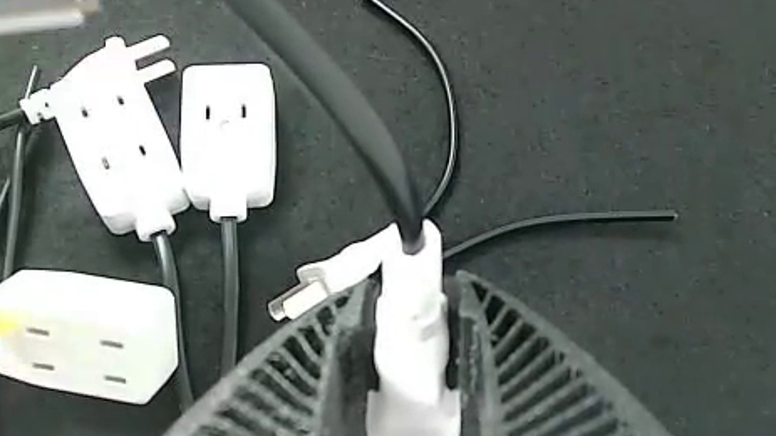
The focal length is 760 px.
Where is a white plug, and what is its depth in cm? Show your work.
Position in the image: (96, 336)
Edges: (69, 391), (88, 275)
Size in pixels = √((88 - 69)² + (391 - 275)²) = 118 px
True size ≈ 3.3 cm
Depth = focal length × true size / size in pixels = 760 × 3.3 / 118 = 21.3 cm
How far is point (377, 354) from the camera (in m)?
0.124
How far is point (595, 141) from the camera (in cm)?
29.1
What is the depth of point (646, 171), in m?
0.287
